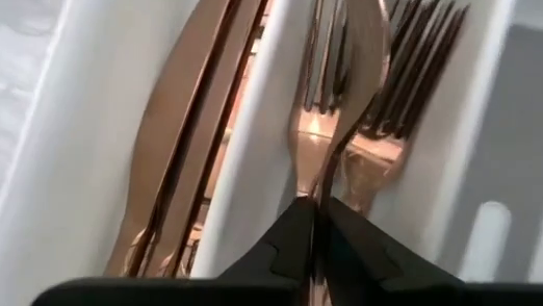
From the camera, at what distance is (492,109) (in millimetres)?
123

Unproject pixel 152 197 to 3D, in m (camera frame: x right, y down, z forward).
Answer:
(-0.047, 0.017, 0.134)

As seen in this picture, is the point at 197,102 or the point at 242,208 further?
the point at 197,102

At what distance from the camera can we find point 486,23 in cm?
8.9

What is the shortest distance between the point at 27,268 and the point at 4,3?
0.136m

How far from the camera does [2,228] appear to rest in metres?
0.101

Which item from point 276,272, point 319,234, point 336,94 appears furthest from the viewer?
point 336,94

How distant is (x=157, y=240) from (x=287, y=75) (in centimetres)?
8.2

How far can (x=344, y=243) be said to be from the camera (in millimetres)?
76

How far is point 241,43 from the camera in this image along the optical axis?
5.24 inches

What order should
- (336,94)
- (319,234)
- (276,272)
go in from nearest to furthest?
1. (276,272)
2. (319,234)
3. (336,94)

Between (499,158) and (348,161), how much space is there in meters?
0.058

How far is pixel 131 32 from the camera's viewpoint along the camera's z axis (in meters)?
0.121

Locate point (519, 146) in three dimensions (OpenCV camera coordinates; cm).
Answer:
(9.3, -0.3, 12.1)

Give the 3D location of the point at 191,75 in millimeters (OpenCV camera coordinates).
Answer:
(-32, -31, 135)

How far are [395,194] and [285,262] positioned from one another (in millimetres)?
72

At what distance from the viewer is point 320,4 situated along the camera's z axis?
0.115 meters

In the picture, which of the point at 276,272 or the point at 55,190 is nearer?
the point at 276,272

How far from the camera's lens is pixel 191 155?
0.439 feet

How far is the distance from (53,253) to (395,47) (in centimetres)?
13.8

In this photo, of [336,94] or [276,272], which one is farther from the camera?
[336,94]

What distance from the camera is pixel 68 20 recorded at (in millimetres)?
102

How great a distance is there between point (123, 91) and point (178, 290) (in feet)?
0.357
